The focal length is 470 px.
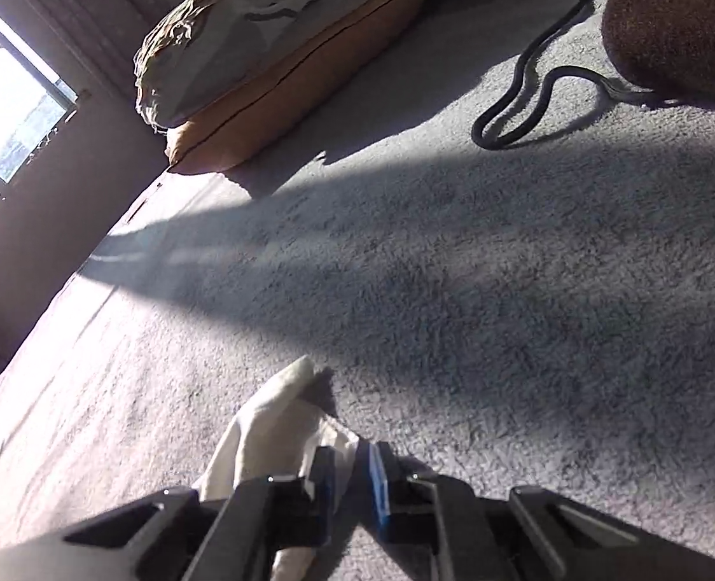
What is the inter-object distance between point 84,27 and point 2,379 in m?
1.60

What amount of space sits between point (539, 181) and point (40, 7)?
2408 mm

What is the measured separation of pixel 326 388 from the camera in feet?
0.63

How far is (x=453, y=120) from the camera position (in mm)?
286

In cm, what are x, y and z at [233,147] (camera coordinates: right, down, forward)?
(-14.5, -17.2, 53.3)

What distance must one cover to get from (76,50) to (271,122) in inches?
74.22

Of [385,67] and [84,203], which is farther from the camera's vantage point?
[84,203]

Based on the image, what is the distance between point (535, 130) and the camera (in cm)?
22.1

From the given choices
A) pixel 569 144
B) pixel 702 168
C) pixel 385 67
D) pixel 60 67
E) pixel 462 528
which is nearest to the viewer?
pixel 462 528

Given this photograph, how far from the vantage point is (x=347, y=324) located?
0.703 ft

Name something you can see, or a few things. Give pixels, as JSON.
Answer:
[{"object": "black cord", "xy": [542, 98]}]

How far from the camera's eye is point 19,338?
2041 mm

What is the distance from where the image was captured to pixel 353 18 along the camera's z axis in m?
0.51

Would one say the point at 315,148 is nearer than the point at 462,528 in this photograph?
No

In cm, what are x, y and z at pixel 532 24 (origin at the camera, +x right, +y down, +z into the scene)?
(14.0, -21.8, 32.2)

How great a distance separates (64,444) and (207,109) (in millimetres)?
386

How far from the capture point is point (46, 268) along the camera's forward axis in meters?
2.06

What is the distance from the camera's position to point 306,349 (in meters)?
0.22
